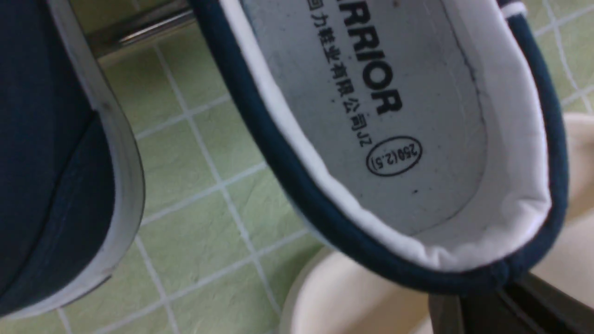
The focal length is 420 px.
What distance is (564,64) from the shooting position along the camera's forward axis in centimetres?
22.6

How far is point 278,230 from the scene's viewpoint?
21.8 centimetres

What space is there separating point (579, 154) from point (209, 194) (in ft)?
0.619

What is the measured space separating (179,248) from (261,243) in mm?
41

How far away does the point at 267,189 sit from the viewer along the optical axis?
218mm

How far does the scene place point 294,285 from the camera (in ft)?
0.663

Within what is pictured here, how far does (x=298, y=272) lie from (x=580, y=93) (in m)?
0.178

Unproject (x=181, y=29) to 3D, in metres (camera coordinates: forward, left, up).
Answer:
(0.216, 0.060, 0.073)

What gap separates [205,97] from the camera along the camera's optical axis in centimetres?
21.8

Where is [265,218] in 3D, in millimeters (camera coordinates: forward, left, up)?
(218, 18, -24)

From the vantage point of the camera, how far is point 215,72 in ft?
0.718

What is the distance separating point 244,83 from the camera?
66mm

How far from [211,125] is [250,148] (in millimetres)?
24

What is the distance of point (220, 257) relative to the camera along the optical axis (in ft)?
0.705

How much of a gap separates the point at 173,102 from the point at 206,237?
0.072m

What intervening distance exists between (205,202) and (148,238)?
3.4 centimetres

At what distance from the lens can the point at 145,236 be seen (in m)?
0.213

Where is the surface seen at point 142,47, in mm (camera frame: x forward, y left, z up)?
(216, 81, 64)
